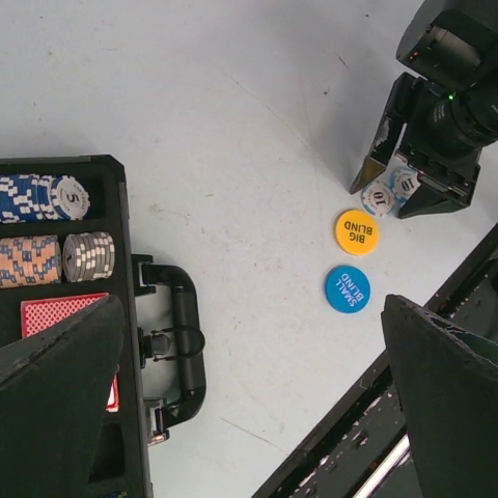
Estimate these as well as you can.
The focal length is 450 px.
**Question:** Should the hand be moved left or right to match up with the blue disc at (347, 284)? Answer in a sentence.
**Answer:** The blue disc at (347, 284) lies to the gripper's right.

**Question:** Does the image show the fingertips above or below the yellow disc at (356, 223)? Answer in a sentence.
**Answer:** The fingertips appear below the yellow disc at (356, 223) in the image.

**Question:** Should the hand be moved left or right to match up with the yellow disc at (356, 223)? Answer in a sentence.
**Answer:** The yellow disc at (356, 223) lies to the gripper's right.

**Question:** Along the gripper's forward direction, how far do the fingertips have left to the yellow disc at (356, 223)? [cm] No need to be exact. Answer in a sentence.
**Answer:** The approach depth from the fingertips to the yellow disc at (356, 223) is about 25 cm.

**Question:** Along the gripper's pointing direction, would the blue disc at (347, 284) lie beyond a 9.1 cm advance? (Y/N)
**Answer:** Y.

